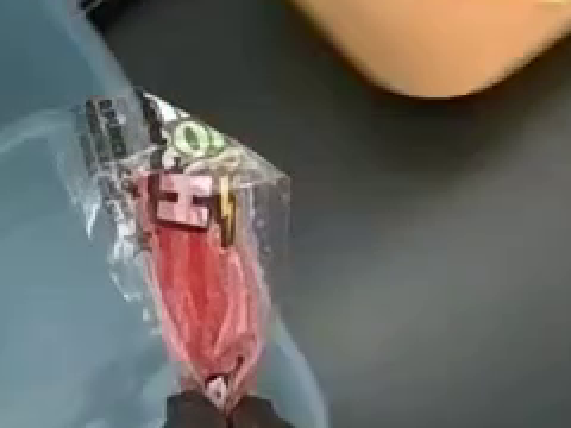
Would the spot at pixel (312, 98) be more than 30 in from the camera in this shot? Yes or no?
No.
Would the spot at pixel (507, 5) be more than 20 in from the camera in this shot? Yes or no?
No.
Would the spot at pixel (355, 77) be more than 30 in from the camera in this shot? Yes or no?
No.
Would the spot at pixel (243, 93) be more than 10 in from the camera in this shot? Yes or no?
Yes.
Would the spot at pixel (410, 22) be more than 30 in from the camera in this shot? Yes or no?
No.
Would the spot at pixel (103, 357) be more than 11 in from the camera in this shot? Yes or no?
Yes.
